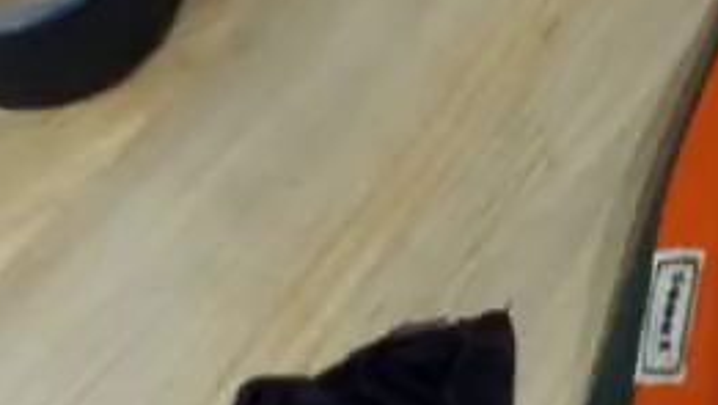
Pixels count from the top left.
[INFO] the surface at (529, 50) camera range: 33.7 cm.
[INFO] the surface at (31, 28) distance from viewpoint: 29.8 cm.
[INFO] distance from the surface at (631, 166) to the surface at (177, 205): 14.5 cm.
